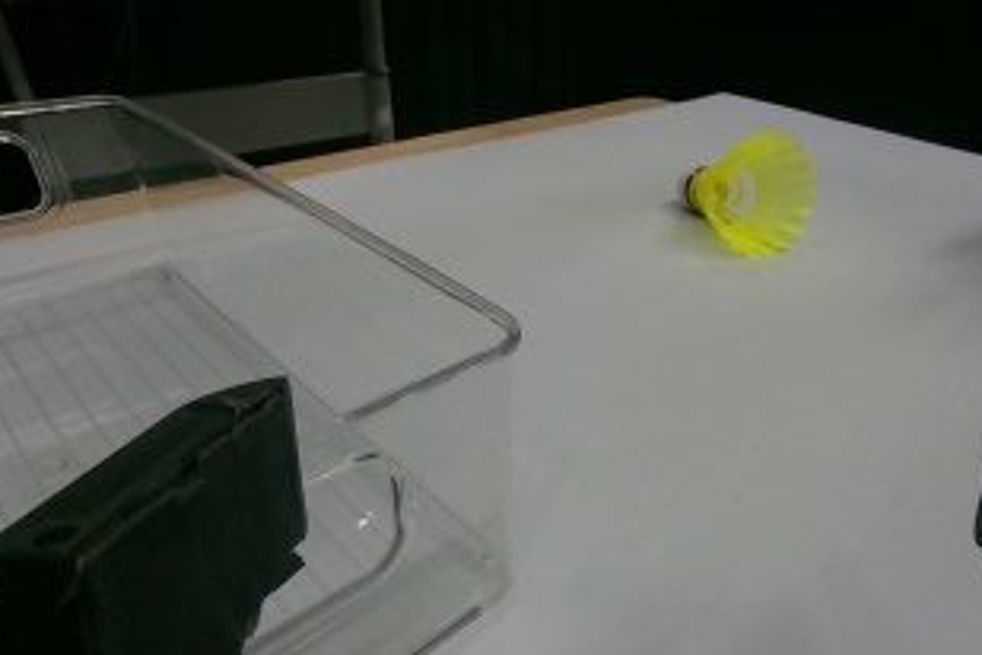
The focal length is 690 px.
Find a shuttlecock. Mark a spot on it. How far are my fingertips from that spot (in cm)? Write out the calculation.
Where the fingertips would meet: pixel (634, 427), depth ≈ 11.4 cm
Shuttlecock: pixel (754, 192), depth ≈ 38.3 cm
Ahead = object depth − fingertip depth = 38.3 − 11.4 = 26.9 cm
Right of the fingertips ≈ 9.0 cm
Down from the fingertips ≈ -11.3 cm
Total distance = √(ahead² + right² + down²) = √(26.9² + 9.0² + (-11.3)²) = 30.5 cm
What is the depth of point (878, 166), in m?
0.513
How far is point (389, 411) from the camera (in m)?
0.120
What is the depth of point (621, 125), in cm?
56.4
